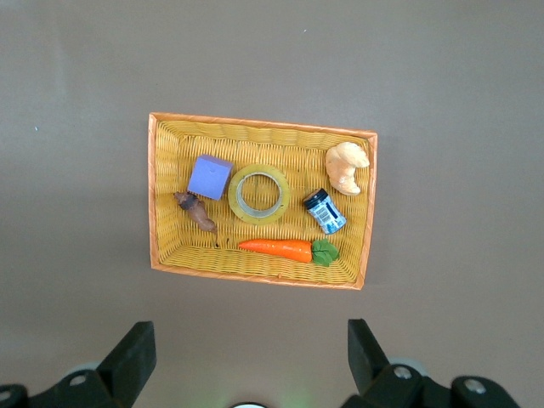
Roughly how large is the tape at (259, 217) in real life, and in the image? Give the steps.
Physical span ≈ 11.0 cm
Edge pixels: (228, 194), (290, 194)
Span in the image = 290 − 228 = 62 px
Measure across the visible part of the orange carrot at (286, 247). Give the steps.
Physical span ≈ 11.6 cm
Edge pixels: (252, 240), (311, 253)
Span in the image = √((311 − 252)² + (253 − 240)²) = 60 px
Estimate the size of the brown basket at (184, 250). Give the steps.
Physical span ≈ 39.3 cm
Edge pixels: (149, 192), (373, 211)
Span in the image = √((373 − 149)² + (211 − 192)²) = 225 px
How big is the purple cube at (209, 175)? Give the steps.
Physical span ≈ 7.0 cm
Edge pixels: (203, 195), (216, 157)
Span in the image = √((216 − 203)² + (195 − 157)²) = 40 px
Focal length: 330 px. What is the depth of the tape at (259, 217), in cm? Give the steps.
Depth = focal length × physical span / span in the image = 330 × 11.0 / 62 = 58.5 cm
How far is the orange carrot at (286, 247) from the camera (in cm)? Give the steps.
Depth = focal length × physical span / span in the image = 330 × 11.6 / 60 = 63.8 cm
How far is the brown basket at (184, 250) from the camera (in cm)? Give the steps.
Depth = focal length × physical span / span in the image = 330 × 39.3 / 225 = 57.6 cm
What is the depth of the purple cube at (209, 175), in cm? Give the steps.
Depth = focal length × physical span / span in the image = 330 × 7.0 / 40 = 57.8 cm
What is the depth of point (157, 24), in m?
0.595
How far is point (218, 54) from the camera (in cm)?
60.0
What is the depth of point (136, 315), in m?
0.682
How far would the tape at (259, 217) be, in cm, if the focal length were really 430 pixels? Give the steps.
Depth = focal length × physical span / span in the image = 430 × 11.0 / 62 = 76.3 cm
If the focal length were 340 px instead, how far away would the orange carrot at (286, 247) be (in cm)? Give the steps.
Depth = focal length × physical span / span in the image = 340 × 11.6 / 60 = 65.7 cm
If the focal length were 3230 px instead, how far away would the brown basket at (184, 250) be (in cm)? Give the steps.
Depth = focal length × physical span / span in the image = 3230 × 39.3 / 225 = 564.2 cm
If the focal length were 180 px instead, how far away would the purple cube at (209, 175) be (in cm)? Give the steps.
Depth = focal length × physical span / span in the image = 180 × 7.0 / 40 = 31.5 cm
